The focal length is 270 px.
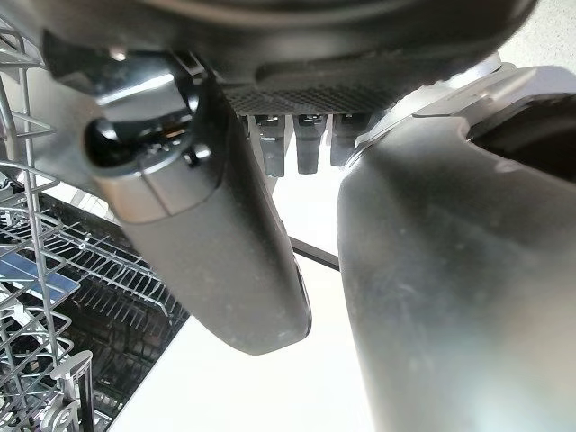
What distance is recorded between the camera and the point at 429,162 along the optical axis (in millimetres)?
99

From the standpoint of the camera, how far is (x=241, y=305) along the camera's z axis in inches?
3.06

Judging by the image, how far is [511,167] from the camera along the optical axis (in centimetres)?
6.9

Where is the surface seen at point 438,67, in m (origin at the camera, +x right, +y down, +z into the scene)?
(0.034, -0.036, 0.062)

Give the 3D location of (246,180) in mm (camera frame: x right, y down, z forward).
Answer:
(-9, -10, 62)

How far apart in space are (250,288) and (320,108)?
58 mm

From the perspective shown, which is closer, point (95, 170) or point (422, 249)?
point (95, 170)

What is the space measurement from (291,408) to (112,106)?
1.486 feet

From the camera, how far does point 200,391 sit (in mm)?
377

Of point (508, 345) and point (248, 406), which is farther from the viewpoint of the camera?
point (248, 406)

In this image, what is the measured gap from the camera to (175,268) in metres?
0.066

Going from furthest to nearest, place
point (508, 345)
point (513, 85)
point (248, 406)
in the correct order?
point (248, 406) > point (513, 85) > point (508, 345)

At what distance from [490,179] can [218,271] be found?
0.237 feet

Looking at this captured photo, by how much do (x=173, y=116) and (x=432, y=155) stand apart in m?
0.090

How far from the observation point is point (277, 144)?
140 millimetres

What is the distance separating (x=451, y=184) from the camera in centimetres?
8.2

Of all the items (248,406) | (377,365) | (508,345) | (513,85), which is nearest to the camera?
(508,345)

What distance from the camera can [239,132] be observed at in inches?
2.41

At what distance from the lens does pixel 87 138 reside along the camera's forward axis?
52 mm

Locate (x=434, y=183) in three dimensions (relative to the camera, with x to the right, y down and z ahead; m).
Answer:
(0.047, -0.013, 0.088)

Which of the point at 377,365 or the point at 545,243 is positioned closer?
the point at 545,243

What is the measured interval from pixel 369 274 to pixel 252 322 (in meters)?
0.038

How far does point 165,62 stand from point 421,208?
2.82 inches
